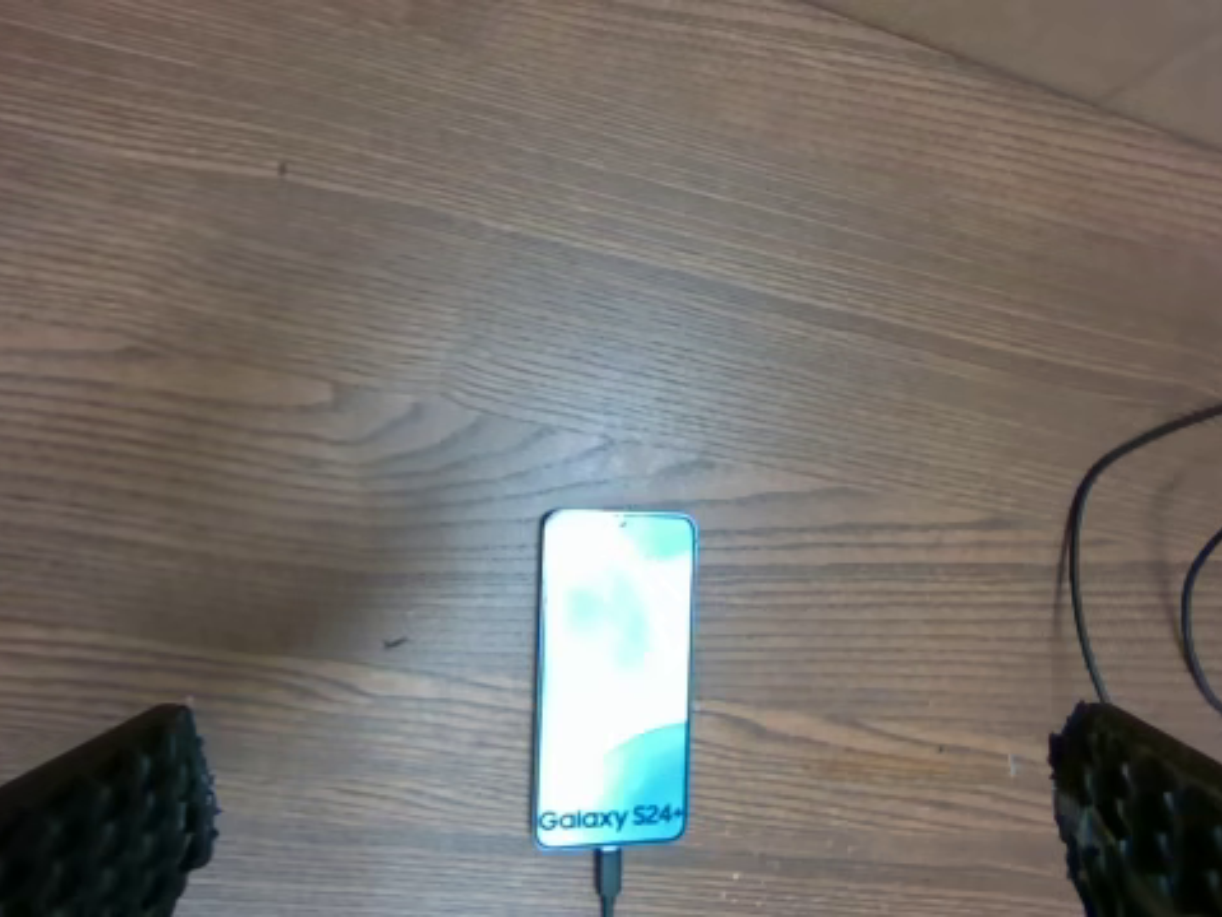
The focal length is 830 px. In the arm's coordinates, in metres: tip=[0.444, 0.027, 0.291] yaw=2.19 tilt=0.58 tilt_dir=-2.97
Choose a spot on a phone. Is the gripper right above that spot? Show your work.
Phone: pixel (617, 556)
Where the gripper would land: (423, 570)
Offset right in the picture ~ 0.089 m
Offset up in the picture ~ 0.006 m
Picture right, in the arm's axes = (cos(yaw), sin(yaw)) = (cos(2.19), sin(2.19)) = (-0.580, 0.814)
Picture up, in the arm's axes = (-sin(yaw), cos(yaw)) = (-0.814, -0.580)
Move = offset right * picture right + offset up * picture up = 0.089 * (-0.580, 0.814) + 0.006 * (-0.814, -0.580) = (-0.057, 0.069) m
New position = tip + move = (0.444, 0.027) + (-0.057, 0.069) = (0.387, 0.096) m
Length of the move = sqrt((-0.057)**2 + 0.069**2) = 0.089 m
Lined up (within 0.02 m)? 0.089 >= 0.02, so no
